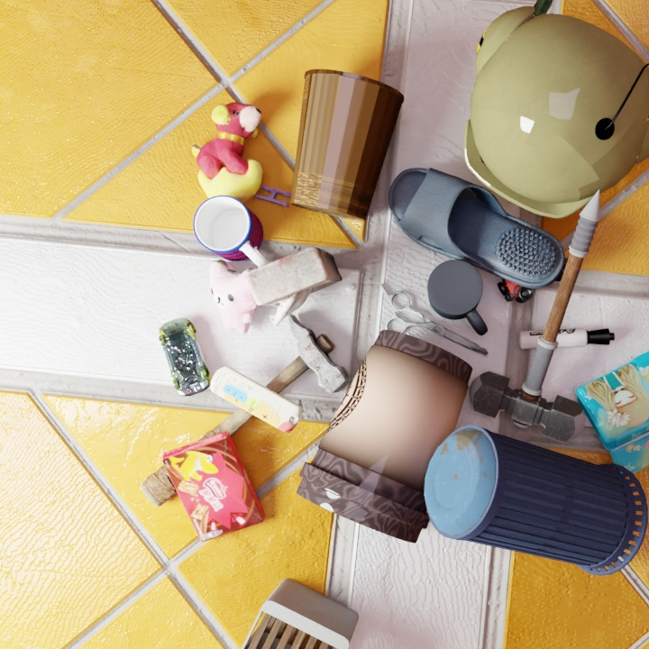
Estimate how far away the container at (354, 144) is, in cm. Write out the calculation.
Edges: (357, 74), (322, 212)
Real span across the line of sight ~ 18.6 cm
Apparent span = sqrt((357 - 322)**2 + (212 - 74)**2) = 142 px
Focal length ~ 830 px
Depth = focal length * real span / apparent span = 830 * 18.6 / 142 = 108.7 cm
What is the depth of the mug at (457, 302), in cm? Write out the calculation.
Edges: (438, 264), (484, 334)
Real span across the line of sight ~ 10.9 cm
Apparent span = sqrt((484 - 438)**2 + (334 - 264)**2) = 84 px
Depth = focal length * real span / apparent span = 830 * 10.9 / 84 = 107.7 cm
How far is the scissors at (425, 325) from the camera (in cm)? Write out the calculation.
Edges: (383, 285), (487, 353)
Real span across the line of sight ~ 16.8 cm
Apparent span = sqrt((487 - 383)**2 + (353 - 285)**2) = 124 px
Depth = focal length * real span / apparent span = 830 * 16.8 / 124 = 112.5 cm
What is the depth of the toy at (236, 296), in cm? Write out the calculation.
Edges: (222, 260), (242, 333)
Real span across the line of sight ~ 10.0 cm
Apparent span = sqrt((242 - 222)**2 + (333 - 260)**2) = 76 px
Depth = focal length * real span / apparent span = 830 * 10.0 / 76 = 109.2 cm
